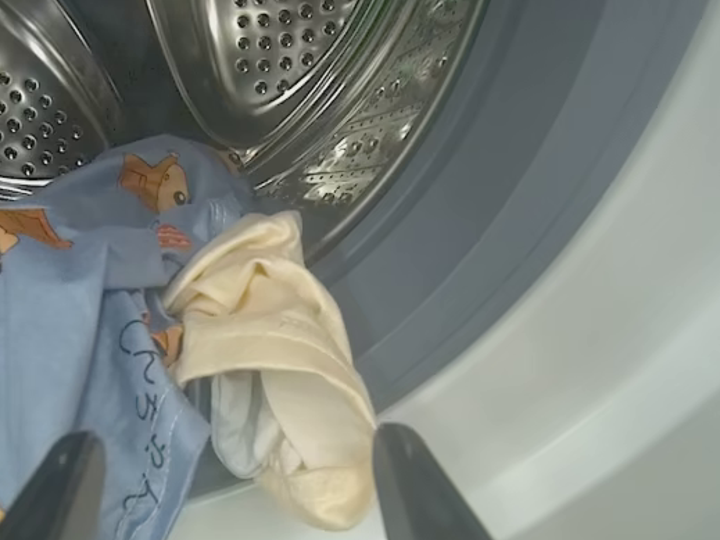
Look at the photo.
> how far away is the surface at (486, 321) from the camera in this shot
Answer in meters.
0.200 meters.
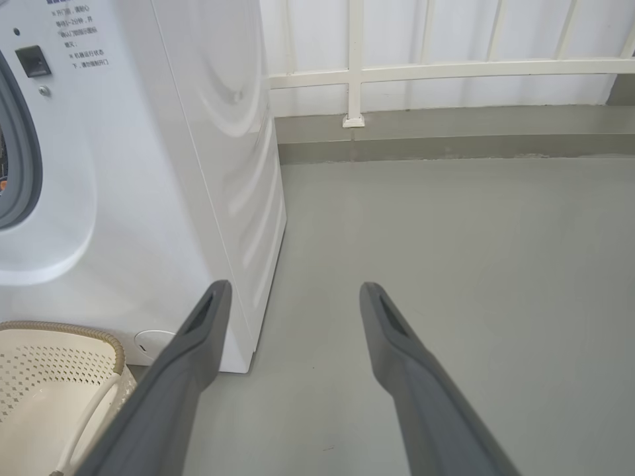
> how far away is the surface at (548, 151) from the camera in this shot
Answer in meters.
0.875 meters.
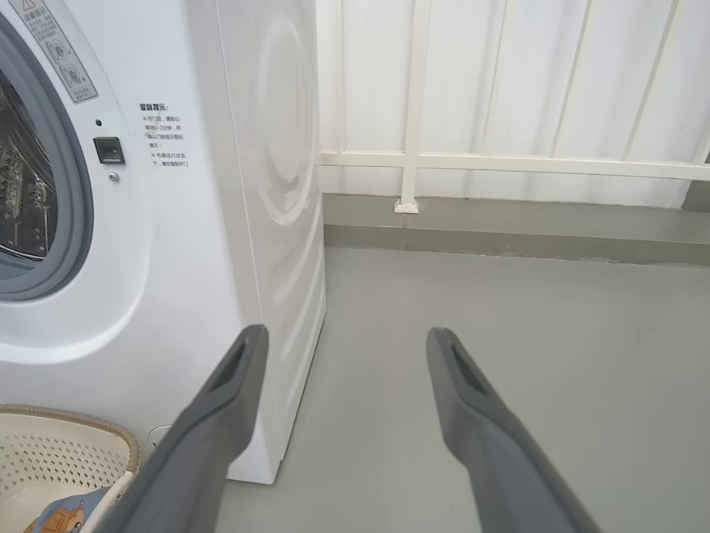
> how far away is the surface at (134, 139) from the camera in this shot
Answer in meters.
0.279 meters.
